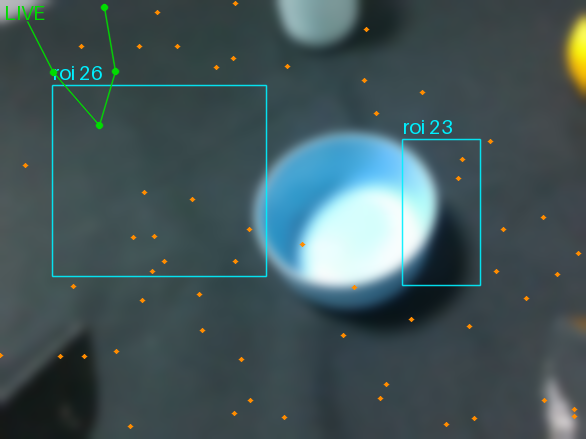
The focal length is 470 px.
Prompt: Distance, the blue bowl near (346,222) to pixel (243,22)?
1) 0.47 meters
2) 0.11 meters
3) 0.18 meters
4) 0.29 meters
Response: 4)

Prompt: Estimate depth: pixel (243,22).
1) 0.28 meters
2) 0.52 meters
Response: 2)

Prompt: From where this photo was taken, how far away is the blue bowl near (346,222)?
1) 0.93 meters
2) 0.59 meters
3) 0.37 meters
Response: 3)

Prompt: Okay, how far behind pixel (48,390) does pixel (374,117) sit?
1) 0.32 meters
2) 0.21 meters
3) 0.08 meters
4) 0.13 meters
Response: 1)

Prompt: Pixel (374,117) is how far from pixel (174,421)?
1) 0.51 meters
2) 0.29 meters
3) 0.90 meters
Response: 2)

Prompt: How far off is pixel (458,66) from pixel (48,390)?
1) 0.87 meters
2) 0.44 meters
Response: 2)

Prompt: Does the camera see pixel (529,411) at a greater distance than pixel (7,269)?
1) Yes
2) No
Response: 2)

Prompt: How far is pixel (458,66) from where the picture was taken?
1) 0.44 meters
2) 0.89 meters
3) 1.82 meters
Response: 1)

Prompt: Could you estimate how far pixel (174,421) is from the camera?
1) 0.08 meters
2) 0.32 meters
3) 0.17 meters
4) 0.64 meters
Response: 2)

